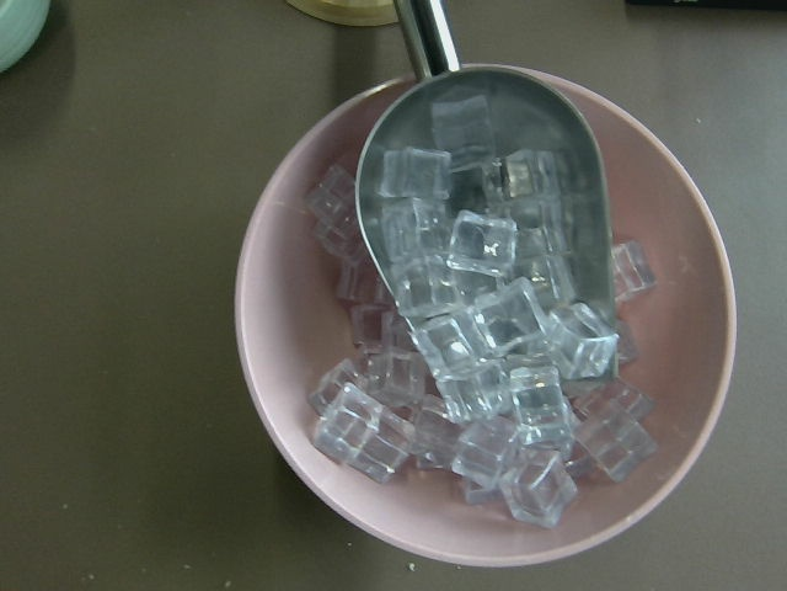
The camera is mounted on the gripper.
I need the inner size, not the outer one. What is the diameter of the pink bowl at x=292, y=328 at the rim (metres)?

0.19 metres

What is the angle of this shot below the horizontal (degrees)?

82°

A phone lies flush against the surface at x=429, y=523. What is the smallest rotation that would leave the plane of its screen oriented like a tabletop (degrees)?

79°

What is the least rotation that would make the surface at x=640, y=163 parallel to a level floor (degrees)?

80°

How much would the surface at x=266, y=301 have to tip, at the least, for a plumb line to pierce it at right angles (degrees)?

75°

